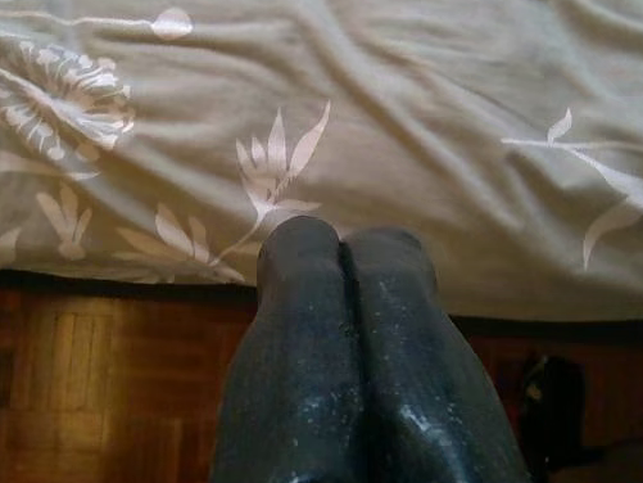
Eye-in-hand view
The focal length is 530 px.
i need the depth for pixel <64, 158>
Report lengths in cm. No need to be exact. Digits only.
27
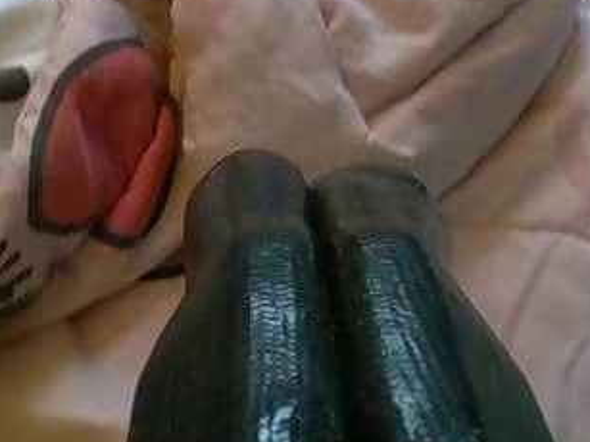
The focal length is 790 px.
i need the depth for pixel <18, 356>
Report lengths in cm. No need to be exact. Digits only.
21
